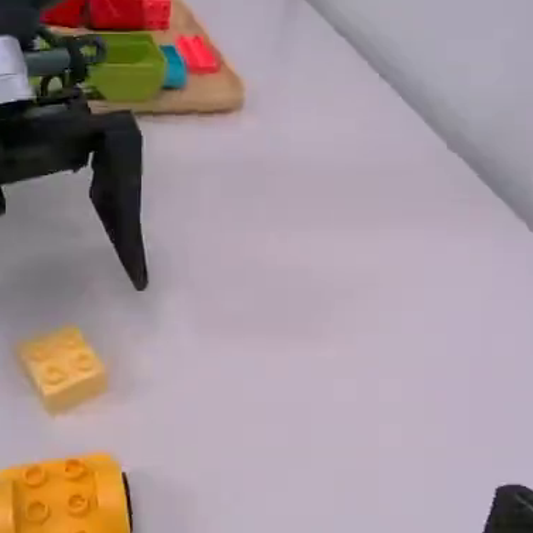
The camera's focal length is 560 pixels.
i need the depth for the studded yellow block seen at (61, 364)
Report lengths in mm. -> 278 millimeters
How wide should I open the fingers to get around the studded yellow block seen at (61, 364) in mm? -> 33 millimeters
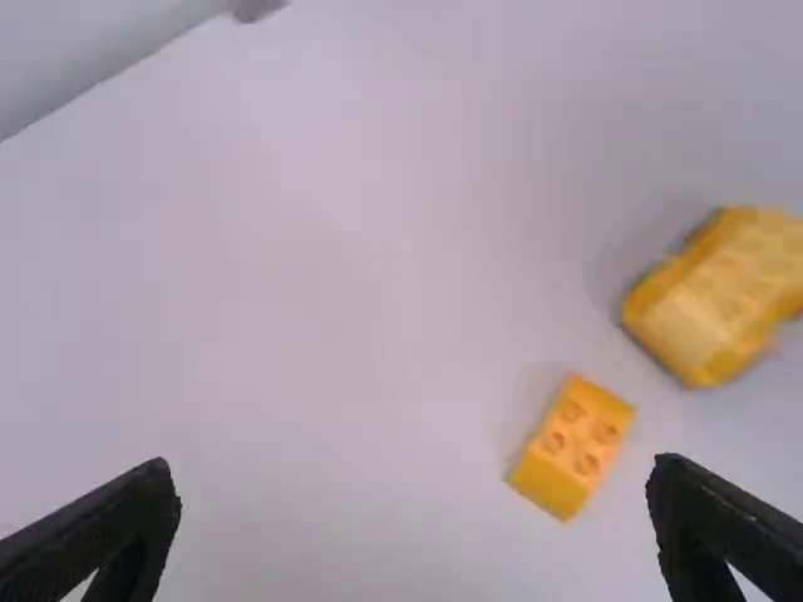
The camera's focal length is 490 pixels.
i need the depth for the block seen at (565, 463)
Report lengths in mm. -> 207 millimeters
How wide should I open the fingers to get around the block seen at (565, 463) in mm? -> 32 millimeters
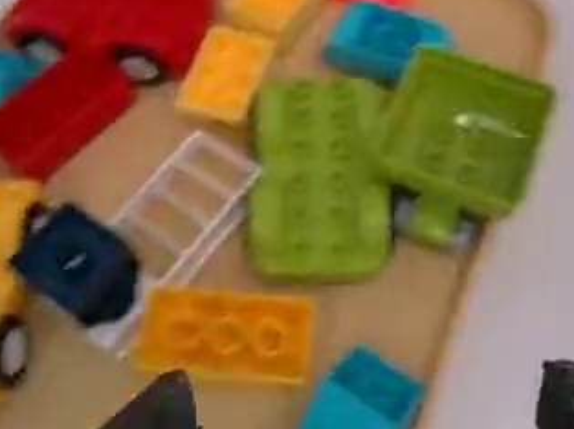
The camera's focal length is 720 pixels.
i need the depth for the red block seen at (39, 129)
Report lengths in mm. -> 315 millimeters
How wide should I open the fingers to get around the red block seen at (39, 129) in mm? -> 36 millimeters
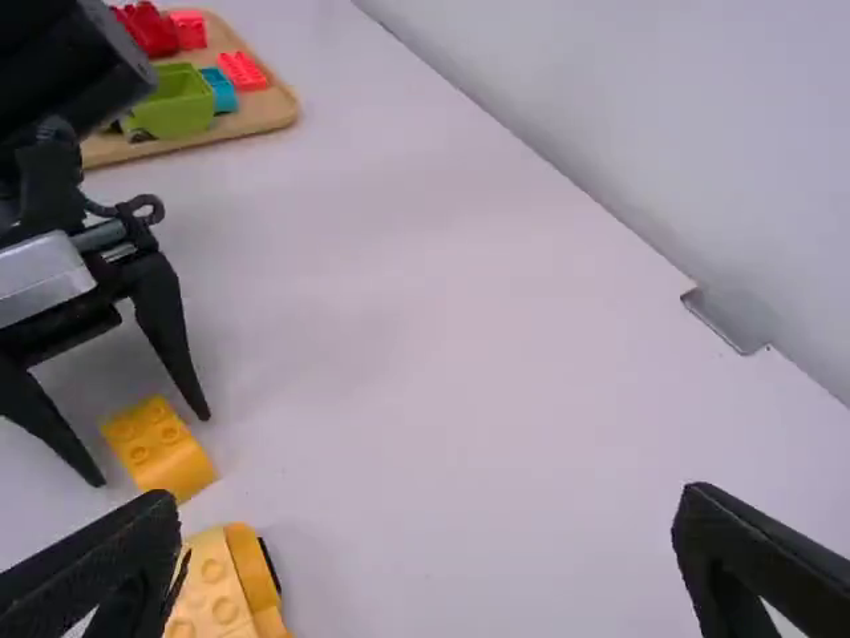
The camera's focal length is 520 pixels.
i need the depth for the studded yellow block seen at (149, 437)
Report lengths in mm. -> 255 millimeters
